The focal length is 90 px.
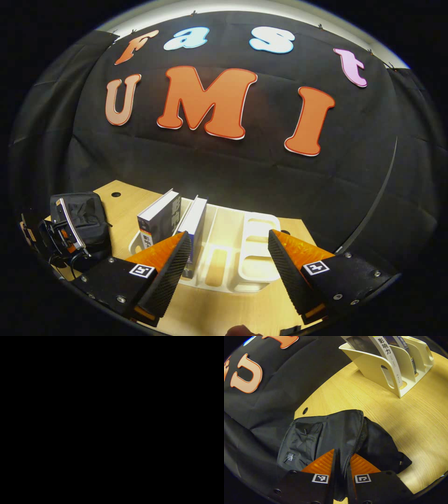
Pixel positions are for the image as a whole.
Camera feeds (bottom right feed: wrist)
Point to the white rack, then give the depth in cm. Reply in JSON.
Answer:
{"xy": [383, 367], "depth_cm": 16.6}

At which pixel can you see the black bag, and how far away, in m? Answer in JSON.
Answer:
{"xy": [328, 436], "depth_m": 0.259}

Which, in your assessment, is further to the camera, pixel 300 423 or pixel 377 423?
pixel 300 423

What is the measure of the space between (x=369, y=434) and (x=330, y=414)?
17.3 cm

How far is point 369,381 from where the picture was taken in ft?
1.025

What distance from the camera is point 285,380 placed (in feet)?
1.492

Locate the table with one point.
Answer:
[424,425]

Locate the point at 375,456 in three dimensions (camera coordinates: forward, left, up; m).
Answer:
(0.142, -0.073, -0.080)

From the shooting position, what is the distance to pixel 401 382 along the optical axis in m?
0.196

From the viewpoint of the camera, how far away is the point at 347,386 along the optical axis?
39.1 cm

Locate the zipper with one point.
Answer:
(347, 461)

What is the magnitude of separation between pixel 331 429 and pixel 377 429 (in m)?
0.136

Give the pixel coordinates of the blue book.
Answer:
(397, 342)

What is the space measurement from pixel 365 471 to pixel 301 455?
0.808 ft

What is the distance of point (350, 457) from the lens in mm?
113

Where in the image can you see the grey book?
[375,345]

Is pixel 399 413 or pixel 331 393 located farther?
pixel 331 393

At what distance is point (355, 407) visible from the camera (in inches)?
11.86

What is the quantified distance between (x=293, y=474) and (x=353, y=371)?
0.536 m

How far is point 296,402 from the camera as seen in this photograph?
636 mm

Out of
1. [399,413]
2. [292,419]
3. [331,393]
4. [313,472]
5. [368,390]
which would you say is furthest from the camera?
[292,419]

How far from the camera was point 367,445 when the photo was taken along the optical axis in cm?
16.2

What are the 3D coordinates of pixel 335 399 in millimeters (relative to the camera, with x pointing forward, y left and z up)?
(403, 4, 110)
